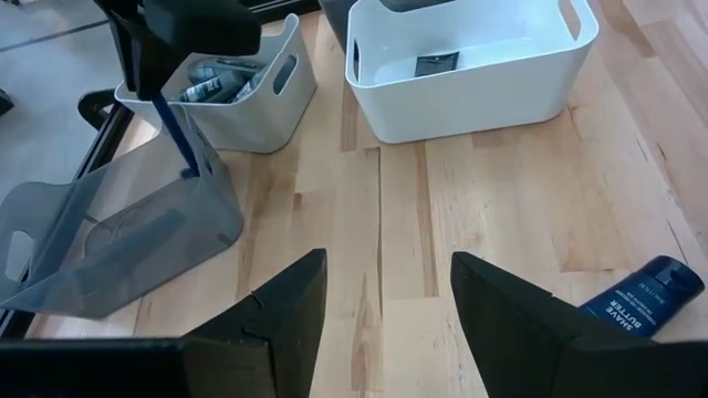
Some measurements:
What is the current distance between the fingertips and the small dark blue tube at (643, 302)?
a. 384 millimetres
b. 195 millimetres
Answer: b. 195 millimetres
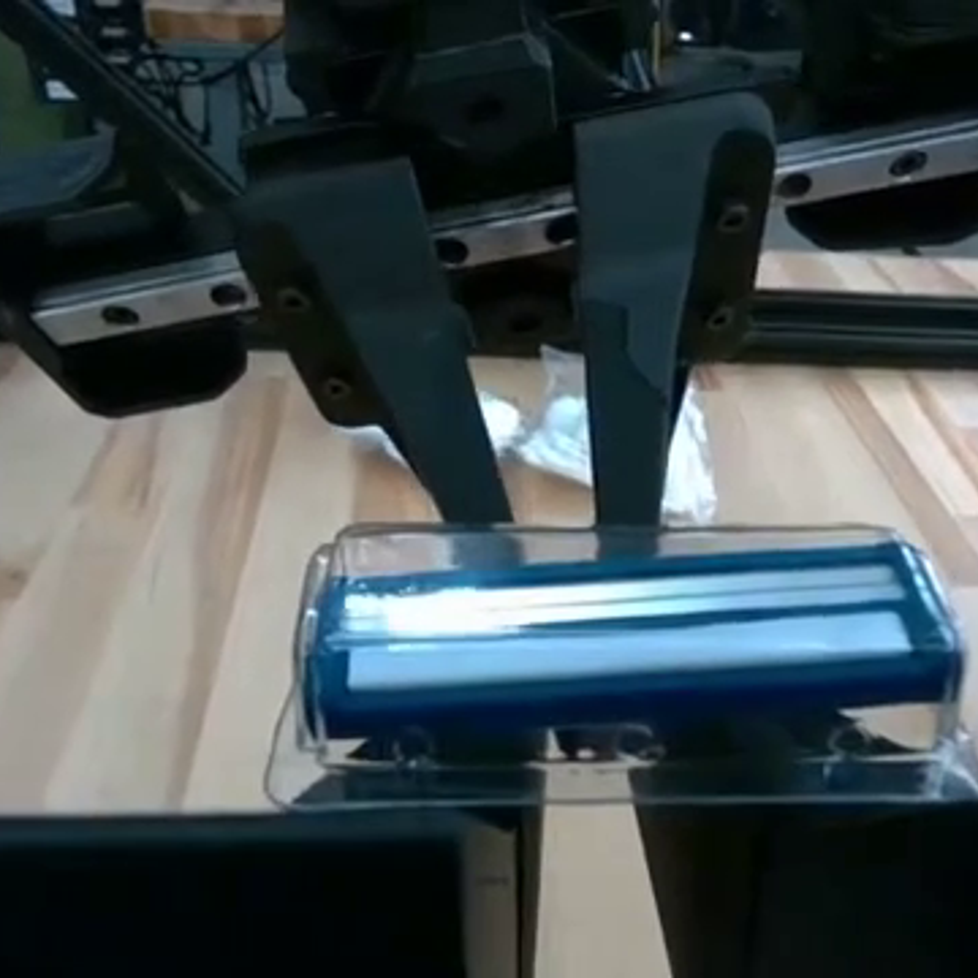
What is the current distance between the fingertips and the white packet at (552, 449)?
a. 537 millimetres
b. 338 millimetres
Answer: b. 338 millimetres
